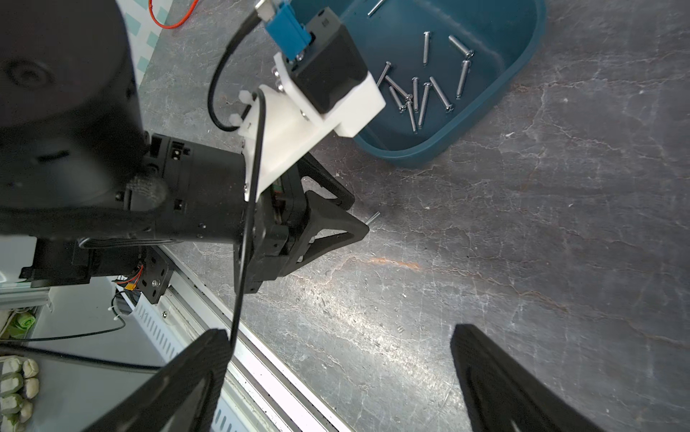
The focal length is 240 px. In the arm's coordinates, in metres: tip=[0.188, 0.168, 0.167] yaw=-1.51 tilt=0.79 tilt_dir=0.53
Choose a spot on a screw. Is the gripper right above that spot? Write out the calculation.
Screw: at (439, 92)
Going straight down, the gripper lands at: (408, 299)
Error right in the picture ≈ 0.043 m
Error up in the picture ≈ 0.196 m
Picture right, in the arm's axes = (cos(yaw), sin(yaw)) = (cos(-1.51), sin(-1.51)) = (0.061, -0.998)
Picture up, in the arm's axes = (-sin(yaw), cos(yaw)) = (0.998, 0.061)
Move = error right × picture right + error up × picture up = 0.043 × (0.061, -0.998) + 0.196 × (0.998, 0.061) = (0.198, -0.031) m
Target = tip + move = (0.188, 0.168) + (0.198, -0.031) = (0.386, 0.137) m
Distance to move = √(0.198² + (-0.031)²) = 0.200 m
Lined up (within 0.02 m)? 0.200 ≥ 0.02, so no
